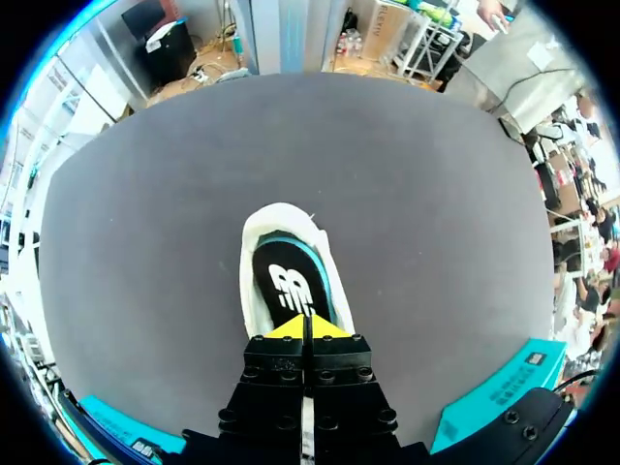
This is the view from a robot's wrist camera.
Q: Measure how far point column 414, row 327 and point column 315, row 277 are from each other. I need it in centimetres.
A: A straight line from point column 414, row 327 to point column 315, row 277 would be 18.8 centimetres long.
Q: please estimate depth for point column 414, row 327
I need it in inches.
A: From where the picture was taken, point column 414, row 327 is about 9.0 inches away.
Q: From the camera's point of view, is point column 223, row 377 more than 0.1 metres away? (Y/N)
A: Y.
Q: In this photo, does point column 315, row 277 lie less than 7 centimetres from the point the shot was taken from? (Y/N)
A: N.
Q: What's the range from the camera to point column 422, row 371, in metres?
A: From the viewpoint of this photo, point column 422, row 371 is 0.217 metres away.
